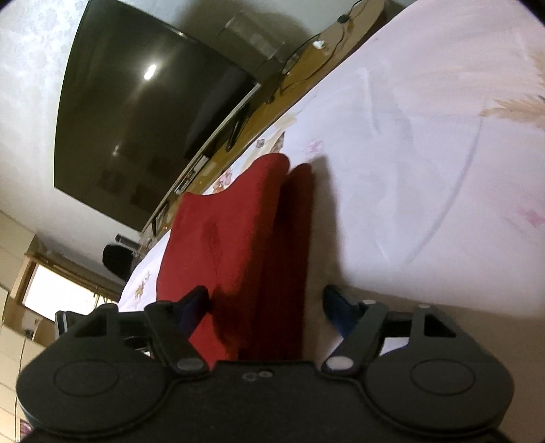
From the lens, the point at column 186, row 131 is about 87 cm away.
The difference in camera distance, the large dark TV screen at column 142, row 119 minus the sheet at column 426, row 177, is 68 cm.
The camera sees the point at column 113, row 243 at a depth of 217 cm.
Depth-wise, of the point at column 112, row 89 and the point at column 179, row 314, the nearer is the point at column 179, row 314.
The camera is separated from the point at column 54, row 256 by 253 cm.
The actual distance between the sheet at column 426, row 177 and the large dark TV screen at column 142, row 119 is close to 97 cm.
